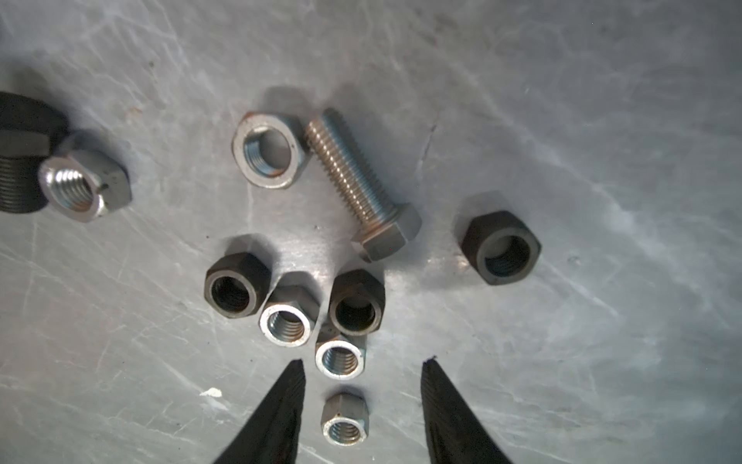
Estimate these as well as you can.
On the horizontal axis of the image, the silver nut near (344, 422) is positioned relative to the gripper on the left.
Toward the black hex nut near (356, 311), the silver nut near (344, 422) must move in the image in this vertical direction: up.
